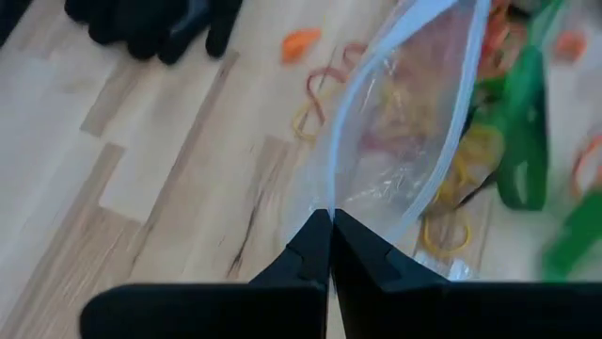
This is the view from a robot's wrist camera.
The spot at (340, 243) or the spot at (52, 81): which one is nearer the camera?
Answer: spot at (340, 243)
Please tell me the depth of the spot at (85, 72) as seen from the camera. (Unit: millimeters) Leave out the unit.
Answer: 269
please estimate depth for the spot at (567, 84)
(Unit: millimeters) Leave out the unit.
Answer: 306
For this image, determine the depth of the spot at (178, 228). (Unit: millimeters) Leave out the unit.
Answer: 250
Find the distance between the spot at (162, 94) and the camera. (Unit: millimeters) Leave out the unit.
Answer: 271
What is the Euclidean distance between the spot at (85, 72) and the spot at (52, 81)? (Unit: millimeters) Leave out the unit.
Answer: 28
Give me the range from the camera to the spot at (70, 314). (Unit: millimeters) Leave out the unit.
Answer: 230
Kindly provide the distance between the spot at (340, 243) and the spot at (70, 314). (Unit: millimeters) Leave out the unit.
Answer: 255
